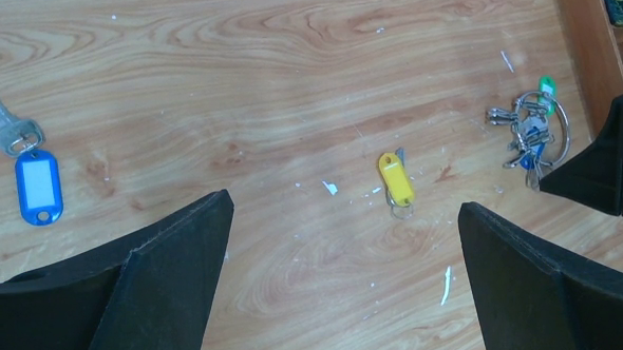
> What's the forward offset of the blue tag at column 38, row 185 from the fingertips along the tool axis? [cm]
6.6 centimeters
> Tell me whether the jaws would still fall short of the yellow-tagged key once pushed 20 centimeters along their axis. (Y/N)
N
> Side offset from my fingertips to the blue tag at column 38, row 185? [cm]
Left: 19.6 centimeters
